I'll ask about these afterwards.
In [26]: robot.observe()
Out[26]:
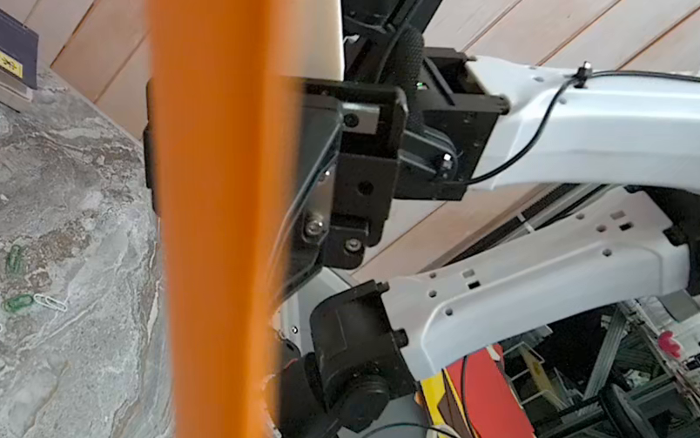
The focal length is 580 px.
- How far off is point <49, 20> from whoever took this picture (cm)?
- about 59.1 cm
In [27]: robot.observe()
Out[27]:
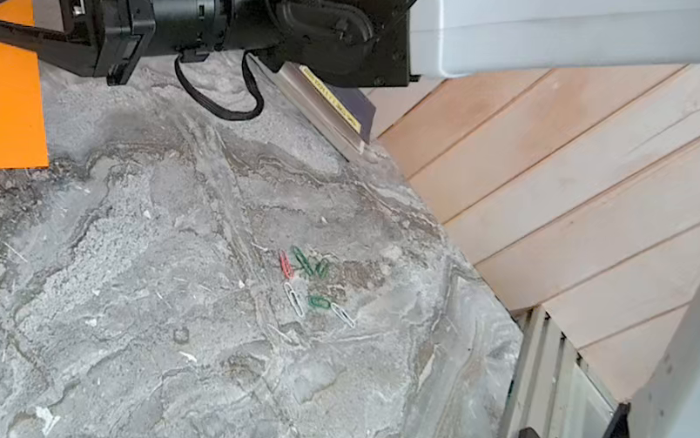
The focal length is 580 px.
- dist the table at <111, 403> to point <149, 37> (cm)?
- about 18.7 cm
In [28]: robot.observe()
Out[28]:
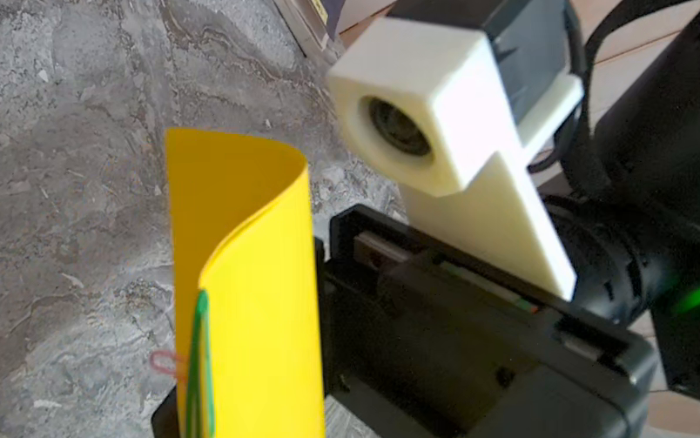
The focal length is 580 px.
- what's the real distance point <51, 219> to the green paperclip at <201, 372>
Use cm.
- about 18.3 cm
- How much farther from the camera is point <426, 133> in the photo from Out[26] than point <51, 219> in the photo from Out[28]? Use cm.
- 6.5 cm
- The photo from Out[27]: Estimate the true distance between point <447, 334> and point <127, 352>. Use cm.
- about 34.9 cm
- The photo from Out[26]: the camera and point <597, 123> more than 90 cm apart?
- no
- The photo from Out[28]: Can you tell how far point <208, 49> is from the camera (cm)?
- about 39.0 cm
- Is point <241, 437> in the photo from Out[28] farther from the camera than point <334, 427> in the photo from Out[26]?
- no
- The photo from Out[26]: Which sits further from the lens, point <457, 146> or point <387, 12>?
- point <457, 146>
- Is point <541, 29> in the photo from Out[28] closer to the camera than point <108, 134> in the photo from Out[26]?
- yes
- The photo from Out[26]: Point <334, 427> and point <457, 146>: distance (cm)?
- about 25.5 cm
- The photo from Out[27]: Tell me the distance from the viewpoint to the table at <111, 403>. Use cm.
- about 30.3 cm
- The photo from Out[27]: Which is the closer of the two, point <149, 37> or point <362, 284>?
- point <149, 37>
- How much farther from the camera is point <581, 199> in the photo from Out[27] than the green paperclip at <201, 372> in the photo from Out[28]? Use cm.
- 64.0 cm
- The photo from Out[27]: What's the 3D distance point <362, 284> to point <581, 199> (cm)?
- about 32.9 cm
